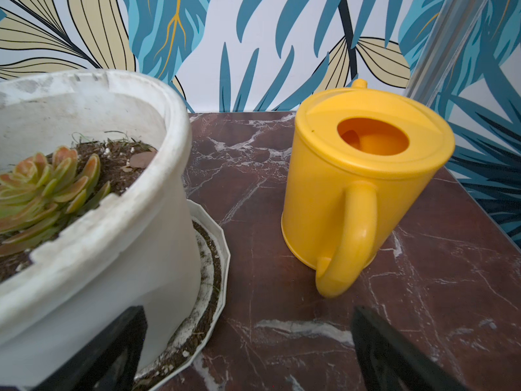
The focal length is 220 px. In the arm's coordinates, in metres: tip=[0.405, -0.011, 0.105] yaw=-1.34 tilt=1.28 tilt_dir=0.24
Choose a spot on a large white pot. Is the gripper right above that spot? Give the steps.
Large white pot: at (115, 243)
Where the gripper would land: (250, 366)
Error right in the picture ≈ -0.037 m
Error up in the picture ≈ 0.001 m
Picture right, in the arm's axes = (cos(yaw), sin(yaw)) = (cos(-1.34), sin(-1.34)) = (0.229, -0.973)
Picture up, in the arm's axes = (-sin(yaw), cos(yaw)) = (0.973, 0.229)
Move = error right · picture right + error up · picture up = -0.037 · (0.229, -0.973) + 0.001 · (0.973, 0.229) = (-0.007, 0.036) m
New position = tip + move = (0.405, -0.011) + (-0.007, 0.036) = (0.398, 0.025) m
Distance to move = √((-0.007)² + 0.036²) = 0.037 m
Lined up (within 0.02 m)? 0.037 ≥ 0.02, so no
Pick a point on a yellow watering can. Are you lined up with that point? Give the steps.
Yellow watering can: at (359, 176)
Where the gripper would land: (250, 366)
Error right in the picture ≈ 0.061 m
Error up in the picture ≈ 0.061 m
Picture right, in the arm's axes = (cos(yaw), sin(yaw)) = (cos(-1.34), sin(-1.34)) = (0.229, -0.973)
Picture up, in the arm's axes = (-sin(yaw), cos(yaw)) = (0.973, 0.229)
Move = error right · picture right + error up · picture up = 0.061 · (0.229, -0.973) + 0.061 · (0.973, 0.229) = (0.073, -0.045) m
New position = tip + move = (0.405, -0.011) + (0.073, -0.045) = (0.478, -0.056) m
Distance to move = √(0.073² + (-0.045)²) = 0.086 m
Lined up (within 0.02 m)? 0.086 ≥ 0.02, so no
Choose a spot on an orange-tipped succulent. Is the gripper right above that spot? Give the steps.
Orange-tipped succulent: at (37, 193)
Where the gripper would land: (250, 366)
Error right in the picture ≈ -0.106 m
Error up in the picture ≈ 0.044 m
Picture right, in the arm's axes = (cos(yaw), sin(yaw)) = (cos(-1.34), sin(-1.34)) = (0.229, -0.973)
Picture up, in the arm's axes = (-sin(yaw), cos(yaw)) = (0.973, 0.229)
Move = error right · picture right + error up · picture up = -0.106 · (0.229, -0.973) + 0.044 · (0.973, 0.229) = (0.019, 0.113) m
New position = tip + move = (0.405, -0.011) + (0.019, 0.113) = (0.424, 0.102) m
Distance to move = √(0.019² + 0.113²) = 0.115 m
Lined up (within 0.02 m)? 0.115 ≥ 0.02, so no
